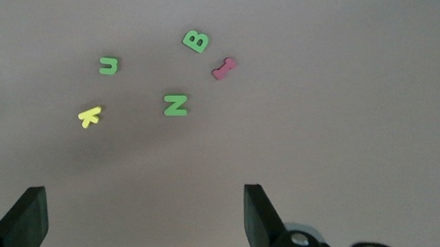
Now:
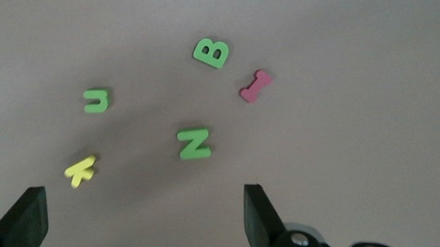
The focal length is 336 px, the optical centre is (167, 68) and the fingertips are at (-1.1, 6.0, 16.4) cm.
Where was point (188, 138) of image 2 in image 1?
[171, 101]
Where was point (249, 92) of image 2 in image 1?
[218, 73]
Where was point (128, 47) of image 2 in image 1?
[136, 30]
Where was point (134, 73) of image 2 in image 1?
[138, 49]
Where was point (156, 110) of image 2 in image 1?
[150, 78]
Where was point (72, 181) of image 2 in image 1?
[82, 123]
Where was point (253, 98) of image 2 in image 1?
[221, 77]
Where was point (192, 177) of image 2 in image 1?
[172, 130]
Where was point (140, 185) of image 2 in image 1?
[132, 131]
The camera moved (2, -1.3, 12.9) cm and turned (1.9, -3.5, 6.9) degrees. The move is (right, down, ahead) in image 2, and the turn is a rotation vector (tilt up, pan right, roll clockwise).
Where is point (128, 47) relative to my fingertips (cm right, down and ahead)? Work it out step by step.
Same point in image 1: (136, 30)
Lens distortion: small
With the camera's turn undone = (136, 30) rotated by (-1.9, 3.5, -6.9) degrees = (153, 44)
Disparity in x = 153 − 128 = 25 px
Pixels from centre = 153 − 167 = -14 px
Depth = (focal length × move right − pixels from centre × move ahead) ÷ disparity = (336 × 2 − (-14) × 12.9) ÷ 25 = (672 − (-180.6)) ÷ 25 = 852.6 ÷ 25 = 34.1 cm
Right of the camera = (x − centre x) × depth ÷ focal length = (128 − 167) × 34.1 ÷ 336 = -4.0 cm
Down from the camera = (y − centre y) × depth ÷ focal length = (47 − 68) × 34.1 ÷ 336 = -2.1 cm
Offset = (right, down, depth) − fingertips = (-4.0, -2.1, 34.1) − (-1.1, 6.0, 16.4) = (-2.9, -8.1, 17.7) cm
Would the fingertips close on that exact spot? no
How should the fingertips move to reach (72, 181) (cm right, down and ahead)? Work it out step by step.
Same point in image 1: (82, 123)
Lens distortion: small
With the camera's turn undone = (82, 123) rotated by (-1.9, 3.5, -6.9) degrees = (111, 142)
Disparity in x = 111 − 72 = 39 px
Pixels from centre = 111 − 167 = -56 px
Depth = (focal length × move right − pixels from centre × move ahead) ÷ disparity = (336 × 2 − (-56) × 12.9) ÷ 39 = (672 − (-722.4)) ÷ 39 = 1394.4 ÷ 39 = 35.8 cm
Right of the camera ≈ -10.3 cm
Down from the camera ≈ 12.2 cm
Offset = (right, down, depth) − fingertips = (-10.3, 12.2, 35.8) − (-1.1, 6.0, 16.4) = (-9.2, 6.2, 19.4) cm
Would the fingertips close on that exact spot? no
